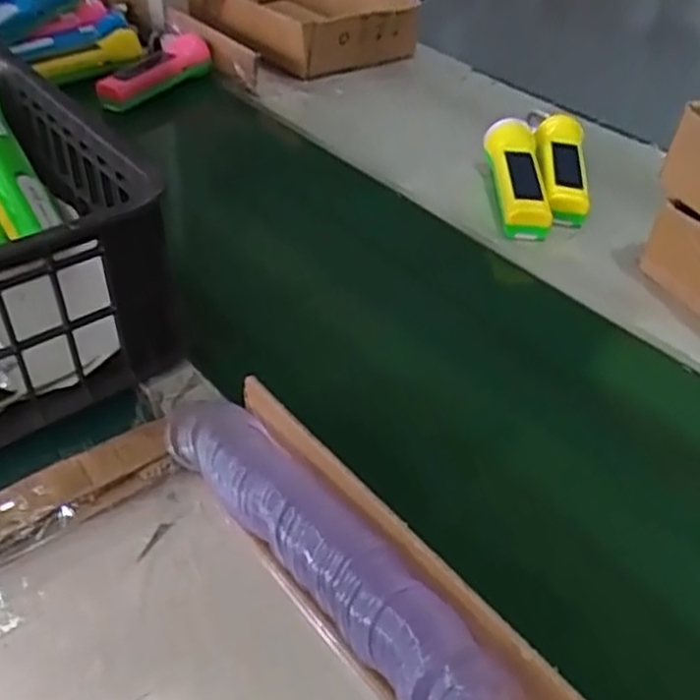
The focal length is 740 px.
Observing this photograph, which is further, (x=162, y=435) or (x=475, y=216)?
(x=475, y=216)

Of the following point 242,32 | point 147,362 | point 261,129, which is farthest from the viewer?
point 242,32

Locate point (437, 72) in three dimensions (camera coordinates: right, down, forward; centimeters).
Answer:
(12.7, -40.1, 106.2)

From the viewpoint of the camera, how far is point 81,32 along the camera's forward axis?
101.1 centimetres

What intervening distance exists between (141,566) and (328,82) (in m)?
0.76

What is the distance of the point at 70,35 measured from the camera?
997mm

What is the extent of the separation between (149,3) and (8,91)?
26.61 inches

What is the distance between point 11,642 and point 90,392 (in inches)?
6.68

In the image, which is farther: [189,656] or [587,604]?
[587,604]

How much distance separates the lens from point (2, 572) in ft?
1.28

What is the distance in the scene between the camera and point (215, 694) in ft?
1.17

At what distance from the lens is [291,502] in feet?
1.29

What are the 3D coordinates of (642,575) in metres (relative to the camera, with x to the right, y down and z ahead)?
(0.243, 0.187, 0.610)

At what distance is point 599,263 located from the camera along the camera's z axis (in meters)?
0.69

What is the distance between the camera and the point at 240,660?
0.37m

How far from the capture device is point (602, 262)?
2.263 feet

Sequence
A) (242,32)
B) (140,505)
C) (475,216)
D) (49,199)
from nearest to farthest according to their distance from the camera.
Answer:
1. (140,505)
2. (49,199)
3. (475,216)
4. (242,32)

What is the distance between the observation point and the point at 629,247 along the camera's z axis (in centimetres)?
70.2

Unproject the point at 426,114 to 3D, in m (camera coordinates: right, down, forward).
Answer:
(0.110, -0.338, 1.057)

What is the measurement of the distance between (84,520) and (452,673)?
22.2 centimetres

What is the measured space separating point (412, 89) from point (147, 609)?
0.85m

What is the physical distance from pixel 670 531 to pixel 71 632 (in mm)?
461

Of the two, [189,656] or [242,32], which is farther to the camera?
[242,32]
